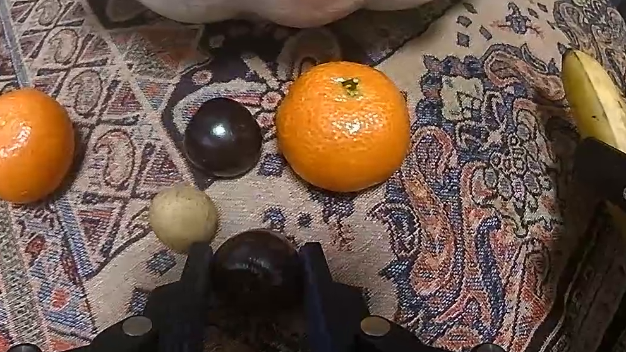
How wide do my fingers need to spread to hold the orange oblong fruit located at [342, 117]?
4.5 cm
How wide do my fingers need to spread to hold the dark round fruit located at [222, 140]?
2.8 cm
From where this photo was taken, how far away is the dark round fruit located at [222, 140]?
13.4 cm
